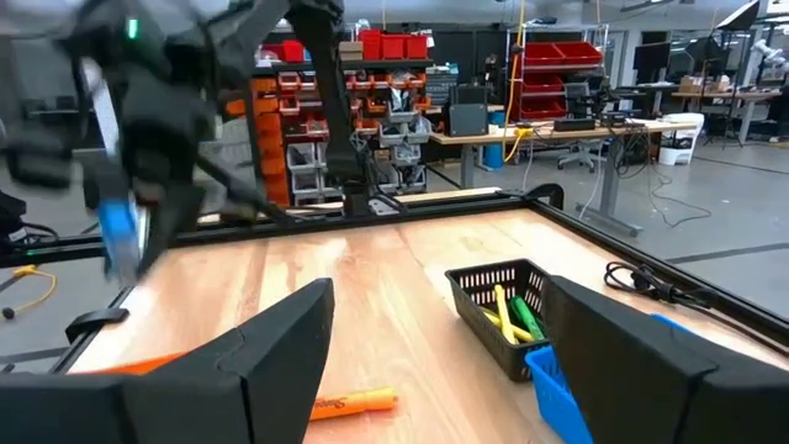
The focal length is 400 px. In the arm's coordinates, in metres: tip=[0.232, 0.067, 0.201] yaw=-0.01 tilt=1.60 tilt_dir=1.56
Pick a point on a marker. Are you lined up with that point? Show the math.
Marker: at (374, 400)
Spot straight below the gripper: below the image
Error right in the image ≈ -0.047 m
Error up in the image ≈ 0.180 m
Image right, in the arm's axes = (cos(yaw), sin(yaw)) = (cos(-0.01), sin(-0.01)) = (1.000, -0.010)
Image up, in the arm's axes = (-sin(yaw), cos(yaw)) = (0.010, 1.000)
Move = error right × image right + error up × image up = -0.047 × (1.000, -0.010) + 0.180 × (0.010, 1.000) = (-0.045, 0.180) m
Target = tip + move = (0.232, 0.067) + (-0.045, 0.180) = (0.187, 0.247) m
Distance to move = √((-0.045)² + 0.180²) = 0.186 m
Lined up (within 0.02 m)? 0.186 ≥ 0.02, so no
